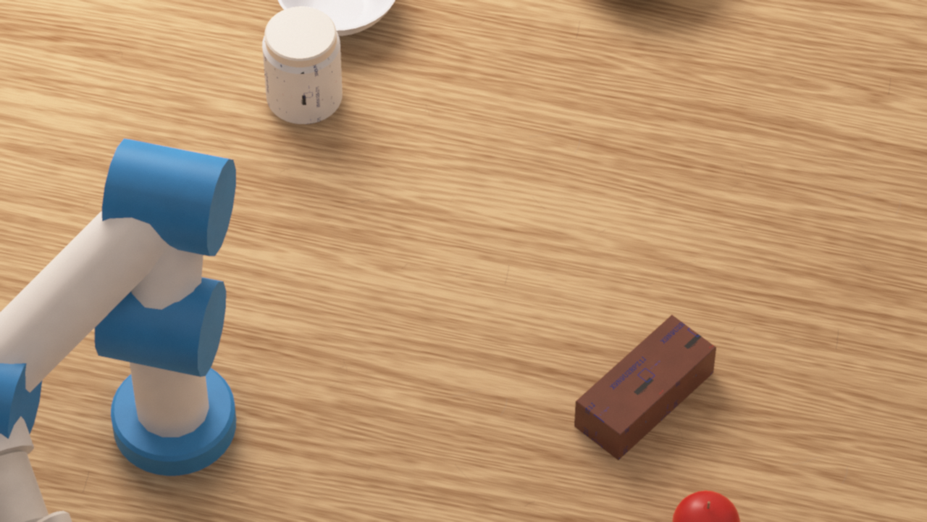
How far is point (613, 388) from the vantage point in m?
3.186

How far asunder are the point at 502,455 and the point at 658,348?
199 mm

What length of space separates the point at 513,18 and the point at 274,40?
1.040 ft

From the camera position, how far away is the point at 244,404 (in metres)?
3.232

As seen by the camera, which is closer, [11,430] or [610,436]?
[11,430]

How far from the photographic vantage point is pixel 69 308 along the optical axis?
2.963 m

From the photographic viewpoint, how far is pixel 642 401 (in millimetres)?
3177

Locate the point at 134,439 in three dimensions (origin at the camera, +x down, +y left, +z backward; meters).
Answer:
(0.183, 0.338, -3.163)

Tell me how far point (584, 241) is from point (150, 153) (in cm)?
58.8

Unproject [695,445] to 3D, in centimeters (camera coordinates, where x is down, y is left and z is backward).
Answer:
(19.1, -24.1, -320.2)

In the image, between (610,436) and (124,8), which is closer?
(610,436)

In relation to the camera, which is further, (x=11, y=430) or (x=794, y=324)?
(x=794, y=324)

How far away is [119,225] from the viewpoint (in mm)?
2965

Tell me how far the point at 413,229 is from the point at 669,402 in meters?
0.364

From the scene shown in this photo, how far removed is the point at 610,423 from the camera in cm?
316.0

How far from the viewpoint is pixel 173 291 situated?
9.870 ft

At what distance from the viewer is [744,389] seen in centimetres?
324.4

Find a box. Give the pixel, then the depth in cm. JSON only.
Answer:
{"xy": [644, 387], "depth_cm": 318.7}
